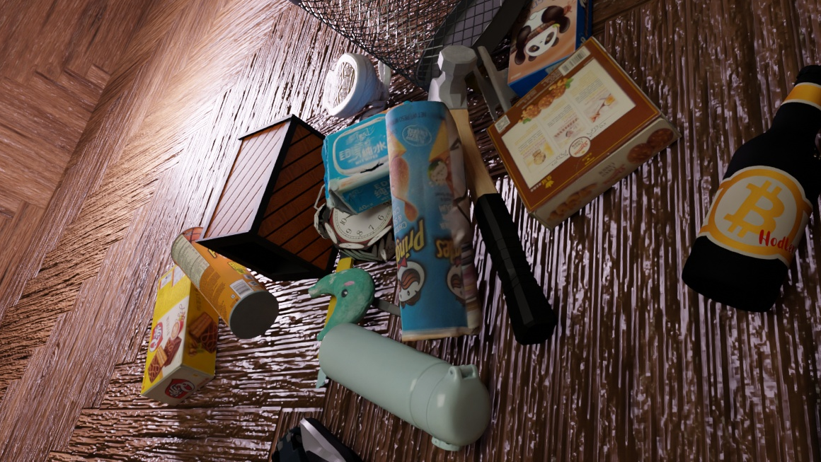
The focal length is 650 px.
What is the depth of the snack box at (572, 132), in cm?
63.4
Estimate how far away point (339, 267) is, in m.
0.79
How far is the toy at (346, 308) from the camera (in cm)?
76.4
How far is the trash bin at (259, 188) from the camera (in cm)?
90.0
